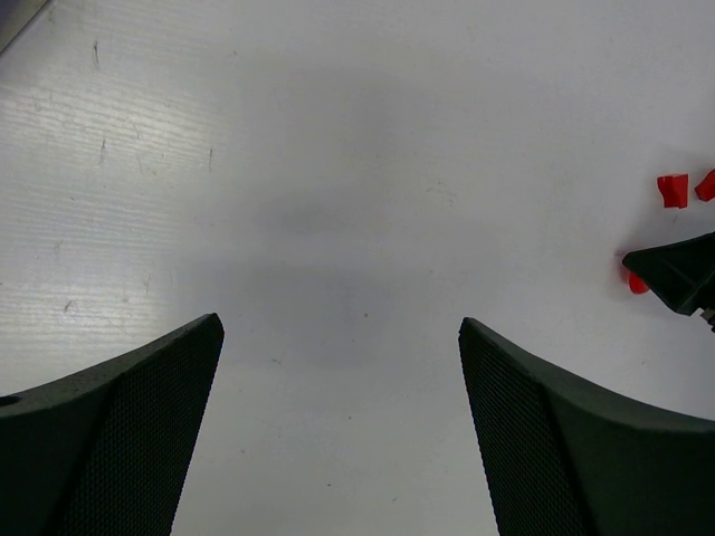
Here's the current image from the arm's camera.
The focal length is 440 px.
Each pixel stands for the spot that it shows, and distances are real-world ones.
Going straight from pixel x=546, y=414 to pixel x=175, y=41 covers 0.290 m.
Compared with pixel x=175, y=41, pixel x=334, y=487 is farther from the lens by 0.099 m.
The Euclidean distance from pixel x=80, y=479 to pixel x=528, y=417 measures 0.085 m.
Seen from the camera, pixel x=114, y=162 lies at a depth of 0.270 m.
A straight line from pixel x=114, y=162 to pixel x=334, y=487 would be 0.298 m long.
